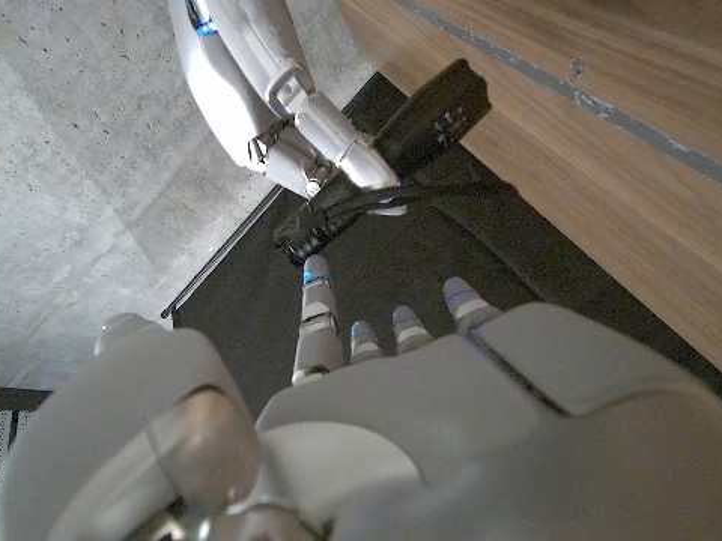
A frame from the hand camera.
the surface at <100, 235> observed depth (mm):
820
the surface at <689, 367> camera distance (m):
0.45
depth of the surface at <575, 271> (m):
0.53
